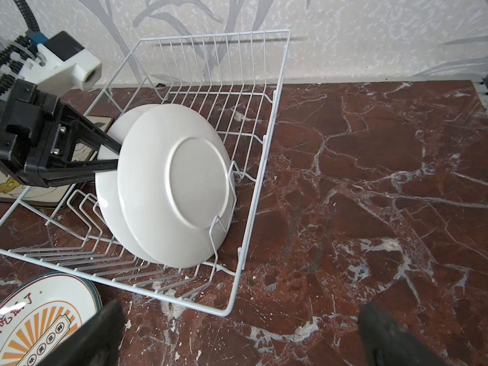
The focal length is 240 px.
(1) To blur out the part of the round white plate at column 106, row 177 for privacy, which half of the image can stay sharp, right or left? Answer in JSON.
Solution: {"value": "right"}
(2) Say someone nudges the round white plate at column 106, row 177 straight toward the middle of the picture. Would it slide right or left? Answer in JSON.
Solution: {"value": "right"}
